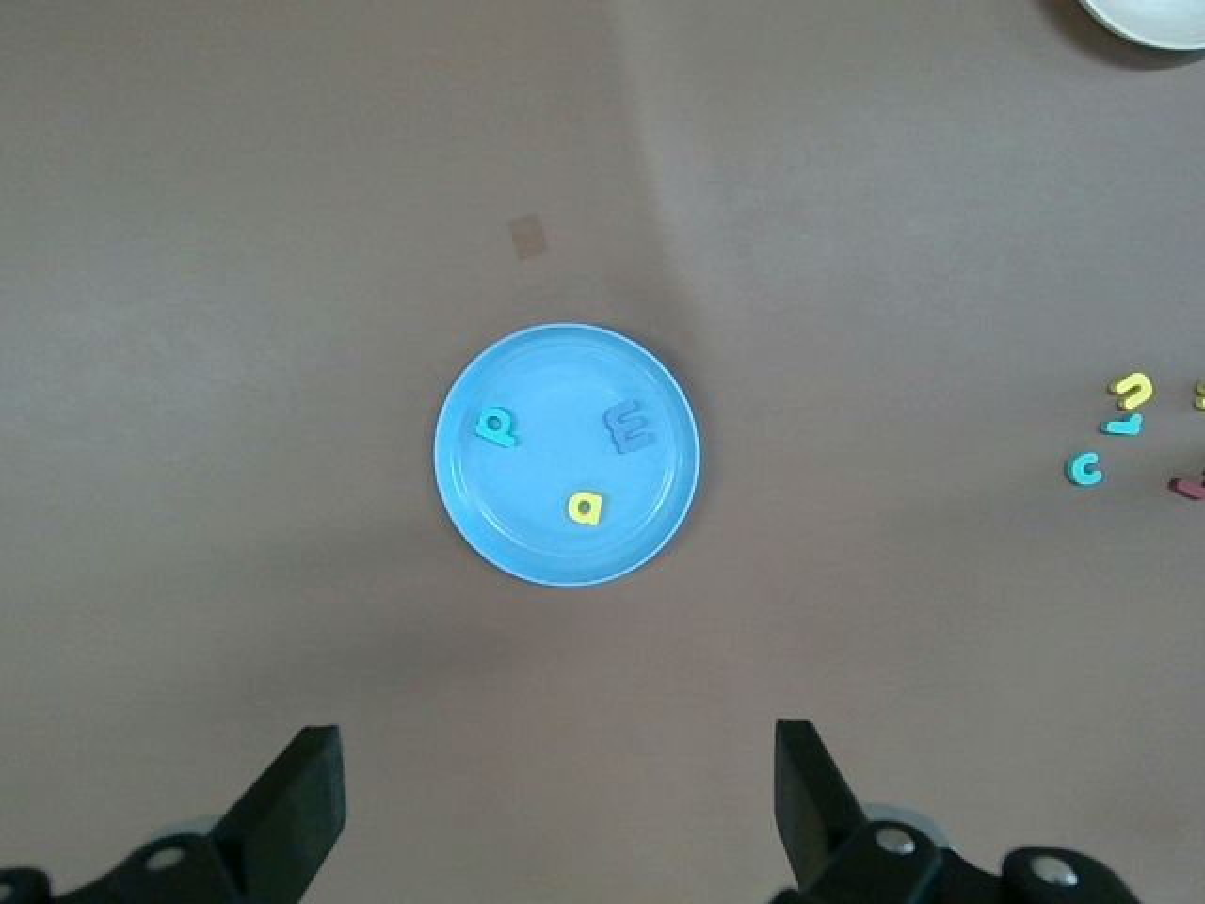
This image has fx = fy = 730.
Teleop here, how wide is the blue plate so I can set the jaws? [cm]
Roughly 19.7cm.
